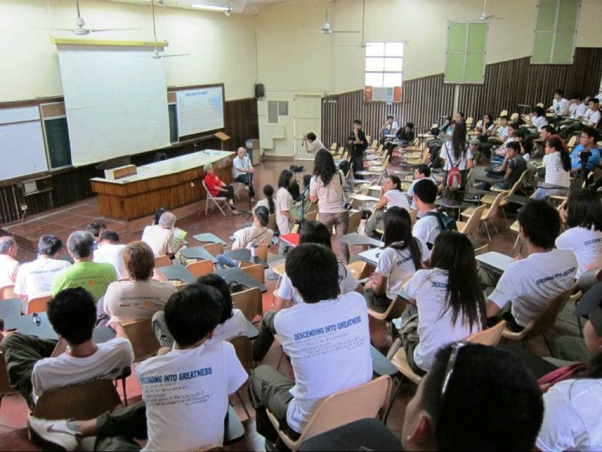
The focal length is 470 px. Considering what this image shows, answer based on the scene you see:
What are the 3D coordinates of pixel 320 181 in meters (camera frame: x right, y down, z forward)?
(0.23, -0.53, 5.54)

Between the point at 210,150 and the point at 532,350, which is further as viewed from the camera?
the point at 210,150

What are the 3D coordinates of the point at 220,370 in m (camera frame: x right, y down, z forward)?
(-0.34, 0.61, 1.98)

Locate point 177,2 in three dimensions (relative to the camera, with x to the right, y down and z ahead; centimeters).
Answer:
(-286, -517, 1081)

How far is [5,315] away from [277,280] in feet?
8.74

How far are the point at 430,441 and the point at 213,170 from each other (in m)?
9.45

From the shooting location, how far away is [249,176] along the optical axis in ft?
33.0

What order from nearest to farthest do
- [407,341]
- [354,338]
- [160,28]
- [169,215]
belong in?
1. [354,338]
2. [407,341]
3. [169,215]
4. [160,28]

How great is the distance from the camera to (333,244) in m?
6.93

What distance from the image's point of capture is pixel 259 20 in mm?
14844

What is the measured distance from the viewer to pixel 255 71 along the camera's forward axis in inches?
596

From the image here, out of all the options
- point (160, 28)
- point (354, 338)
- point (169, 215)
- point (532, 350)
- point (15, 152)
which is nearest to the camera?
point (354, 338)

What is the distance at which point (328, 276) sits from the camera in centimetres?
224

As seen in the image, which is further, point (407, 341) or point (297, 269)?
point (407, 341)

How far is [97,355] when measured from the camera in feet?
7.70

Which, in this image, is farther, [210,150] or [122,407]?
[210,150]

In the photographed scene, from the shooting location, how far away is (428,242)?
454 cm

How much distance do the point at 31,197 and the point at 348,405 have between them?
8.61m

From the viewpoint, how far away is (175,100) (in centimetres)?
1197

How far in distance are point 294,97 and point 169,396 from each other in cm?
1386

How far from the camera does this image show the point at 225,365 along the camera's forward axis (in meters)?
2.01

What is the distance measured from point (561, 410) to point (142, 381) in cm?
158

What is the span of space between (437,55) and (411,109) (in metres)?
1.71
